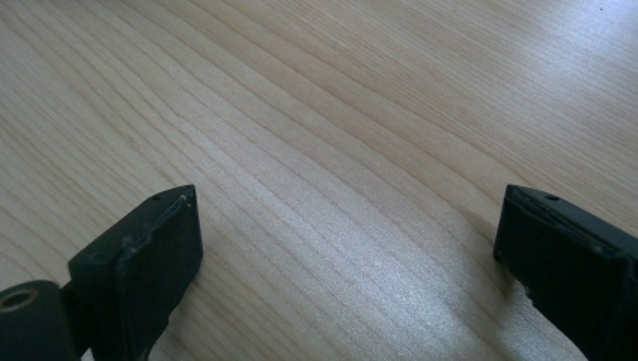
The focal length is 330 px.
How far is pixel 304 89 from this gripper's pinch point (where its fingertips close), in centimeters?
4.8

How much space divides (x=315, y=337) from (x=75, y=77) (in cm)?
13.8

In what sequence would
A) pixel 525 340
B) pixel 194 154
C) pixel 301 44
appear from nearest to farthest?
pixel 525 340, pixel 194 154, pixel 301 44

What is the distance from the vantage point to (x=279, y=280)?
96mm

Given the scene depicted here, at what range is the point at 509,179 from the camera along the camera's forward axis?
0.110m

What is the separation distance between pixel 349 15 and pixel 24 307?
150mm

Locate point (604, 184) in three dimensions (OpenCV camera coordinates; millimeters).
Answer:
(96, 1, 109)

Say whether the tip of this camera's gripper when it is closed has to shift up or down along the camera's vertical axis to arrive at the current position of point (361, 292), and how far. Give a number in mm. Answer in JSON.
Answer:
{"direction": "down", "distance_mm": 26}

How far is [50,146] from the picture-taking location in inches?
4.65

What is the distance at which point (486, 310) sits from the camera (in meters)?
0.091

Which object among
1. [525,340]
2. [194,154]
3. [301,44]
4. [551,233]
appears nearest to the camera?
[551,233]

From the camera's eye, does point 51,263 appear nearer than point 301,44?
Yes

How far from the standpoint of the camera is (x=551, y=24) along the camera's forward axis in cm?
14.5

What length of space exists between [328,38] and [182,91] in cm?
6.5

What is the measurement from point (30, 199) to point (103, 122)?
0.114 feet

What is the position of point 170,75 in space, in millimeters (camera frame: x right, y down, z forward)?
(-60, -43, 133)

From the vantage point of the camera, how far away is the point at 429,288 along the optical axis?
0.094 m

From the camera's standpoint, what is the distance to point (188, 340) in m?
0.089

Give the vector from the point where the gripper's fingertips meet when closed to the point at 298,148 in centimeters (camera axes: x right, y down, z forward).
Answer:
(-1.6, -1.8, 0.4)

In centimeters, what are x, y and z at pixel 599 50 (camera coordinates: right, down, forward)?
(11.9, -5.5, 13.8)

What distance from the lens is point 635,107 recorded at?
0.405 feet

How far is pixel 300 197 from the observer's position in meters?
0.108

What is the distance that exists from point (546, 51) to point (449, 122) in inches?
2.41

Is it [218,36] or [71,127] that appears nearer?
[71,127]

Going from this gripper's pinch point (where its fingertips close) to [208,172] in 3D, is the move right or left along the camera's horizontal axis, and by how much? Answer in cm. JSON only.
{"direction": "left", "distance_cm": 4.7}

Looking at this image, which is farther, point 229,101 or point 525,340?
point 229,101

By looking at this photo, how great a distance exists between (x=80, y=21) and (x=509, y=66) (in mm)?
191
